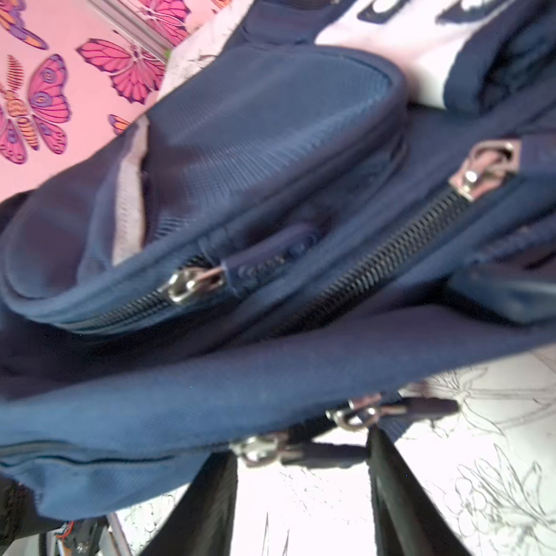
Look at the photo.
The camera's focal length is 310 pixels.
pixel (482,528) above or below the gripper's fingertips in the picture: below
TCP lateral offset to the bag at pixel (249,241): 1.5 cm to the left
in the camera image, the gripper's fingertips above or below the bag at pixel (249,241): below
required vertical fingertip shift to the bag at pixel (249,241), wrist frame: 5.1 cm up
